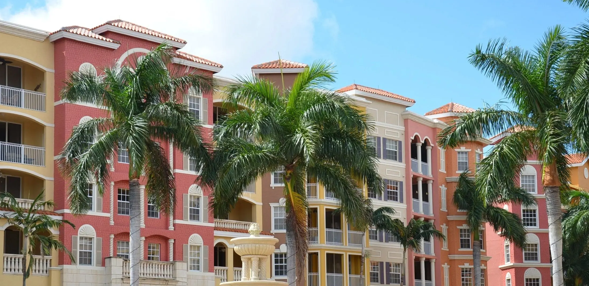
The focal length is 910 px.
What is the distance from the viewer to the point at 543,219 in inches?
2950

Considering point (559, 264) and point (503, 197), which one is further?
point (503, 197)

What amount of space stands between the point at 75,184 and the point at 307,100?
30.7ft

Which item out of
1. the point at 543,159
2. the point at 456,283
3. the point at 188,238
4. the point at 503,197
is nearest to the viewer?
the point at 543,159

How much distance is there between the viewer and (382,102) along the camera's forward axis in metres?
62.5

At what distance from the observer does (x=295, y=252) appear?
3489cm

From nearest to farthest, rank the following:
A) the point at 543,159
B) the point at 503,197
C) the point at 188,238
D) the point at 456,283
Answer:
the point at 543,159
the point at 503,197
the point at 188,238
the point at 456,283

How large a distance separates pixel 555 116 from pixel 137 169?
15.0 meters

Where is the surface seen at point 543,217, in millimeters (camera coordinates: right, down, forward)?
(20429, 6071, 74934)

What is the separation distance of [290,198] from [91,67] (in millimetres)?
16478

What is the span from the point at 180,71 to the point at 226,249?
12044mm

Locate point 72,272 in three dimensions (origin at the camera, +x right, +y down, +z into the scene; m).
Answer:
(-10.86, 6.31, 44.52)

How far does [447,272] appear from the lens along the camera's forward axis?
66720 millimetres

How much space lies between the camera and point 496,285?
78214 millimetres

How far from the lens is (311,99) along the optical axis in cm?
3551

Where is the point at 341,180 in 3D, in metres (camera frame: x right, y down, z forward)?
(1.82, 1.48, 35.59)

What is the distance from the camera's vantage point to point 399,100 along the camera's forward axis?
6318 centimetres

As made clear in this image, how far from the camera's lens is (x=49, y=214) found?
144 ft

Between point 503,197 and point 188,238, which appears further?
point 188,238

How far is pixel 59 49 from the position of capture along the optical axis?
46.3m

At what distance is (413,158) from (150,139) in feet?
109

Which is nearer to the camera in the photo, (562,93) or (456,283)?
(562,93)

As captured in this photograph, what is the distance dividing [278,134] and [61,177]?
15.0 metres
